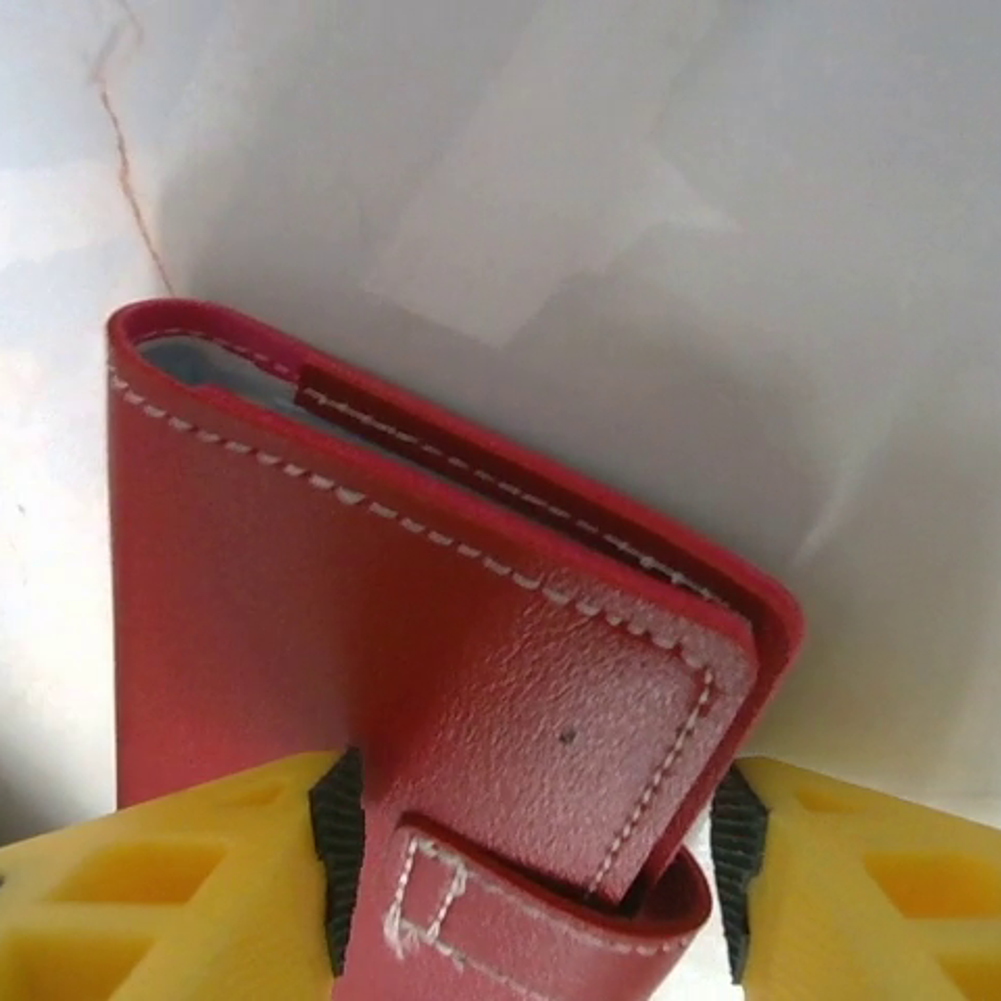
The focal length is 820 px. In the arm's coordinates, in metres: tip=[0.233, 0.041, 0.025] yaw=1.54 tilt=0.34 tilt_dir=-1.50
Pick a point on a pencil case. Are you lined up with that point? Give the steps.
Pencil case: at (388, 628)
Going straight down, the gripper lands at: (539, 794)
Offset right in the picture ≈ -0.014 m
Offset up in the picture ≈ 0.026 m
Picture right, in the arm's axes = (cos(yaw), sin(yaw)) = (cos(1.54), sin(1.54)) = (0.031, 1.000)
Picture up, in the arm's axes = (-sin(yaw), cos(yaw)) = (-1.000, 0.031)
Move = offset right × picture right + offset up × picture up = -0.014 × (0.031, 1.000) + 0.026 × (-1.000, 0.031) = (-0.026, -0.013) m
Target = tip + move = (0.233, 0.041) + (-0.026, -0.013) = (0.207, 0.028) m
Length of the move = √((-0.026)² + (-0.013)²) = 0.029 m
Lined up (within 0.02 m)? 0.029 ≥ 0.02, so no
